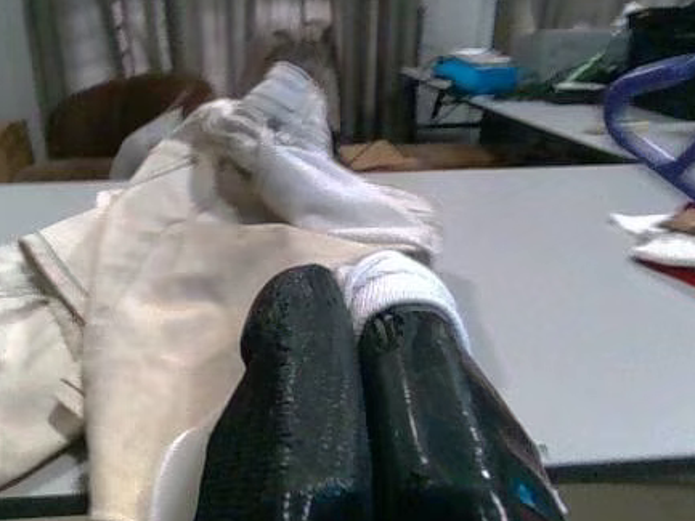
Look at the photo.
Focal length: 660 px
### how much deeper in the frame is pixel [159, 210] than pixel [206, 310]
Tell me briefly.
0.101 m, approximately.

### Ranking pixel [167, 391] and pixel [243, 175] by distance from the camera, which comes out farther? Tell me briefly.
Farther: pixel [243, 175]

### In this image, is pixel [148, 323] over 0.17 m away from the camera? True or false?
true

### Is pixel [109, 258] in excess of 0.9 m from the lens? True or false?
false

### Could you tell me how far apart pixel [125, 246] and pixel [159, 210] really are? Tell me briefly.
Looks like 0.046 m.

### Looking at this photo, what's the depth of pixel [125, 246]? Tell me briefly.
Maybe 0.453 m.

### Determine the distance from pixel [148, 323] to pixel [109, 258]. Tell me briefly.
Just about 0.078 m.

